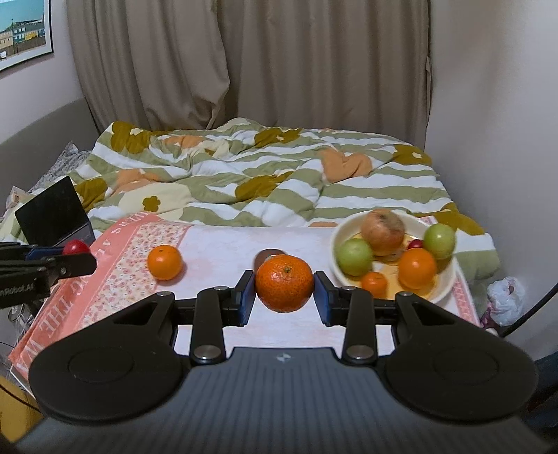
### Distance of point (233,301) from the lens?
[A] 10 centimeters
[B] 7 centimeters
[A]

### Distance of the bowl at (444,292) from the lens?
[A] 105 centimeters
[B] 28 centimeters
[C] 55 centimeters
[B]

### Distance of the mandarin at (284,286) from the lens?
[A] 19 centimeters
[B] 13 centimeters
[B]

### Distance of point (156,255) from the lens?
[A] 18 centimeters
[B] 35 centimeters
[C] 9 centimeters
[B]

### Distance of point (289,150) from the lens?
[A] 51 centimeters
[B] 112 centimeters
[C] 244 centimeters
[B]

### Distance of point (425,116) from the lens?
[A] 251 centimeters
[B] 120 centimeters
[B]

